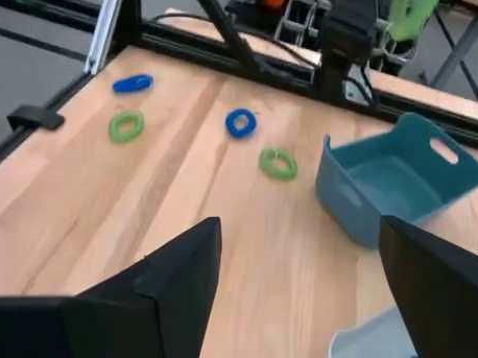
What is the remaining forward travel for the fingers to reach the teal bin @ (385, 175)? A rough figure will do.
Looking down the gripper's axis, the fingertips are behind the teal bin @ (385, 175) by 36 cm.
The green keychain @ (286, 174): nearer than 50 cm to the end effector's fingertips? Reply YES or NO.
YES
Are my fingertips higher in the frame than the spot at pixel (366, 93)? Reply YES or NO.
NO.
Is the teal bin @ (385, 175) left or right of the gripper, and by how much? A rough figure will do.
The lateral offset of the teal bin @ (385, 175) from the gripper fingertips is 16 cm right.
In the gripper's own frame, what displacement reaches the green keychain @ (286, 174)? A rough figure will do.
The fingertips will meet the green keychain @ (286, 174) after a gripper-frame move of 2 cm right, 11 cm down and 32 cm forward.
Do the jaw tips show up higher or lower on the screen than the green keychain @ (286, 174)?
The jaw tips are lower in the picture.
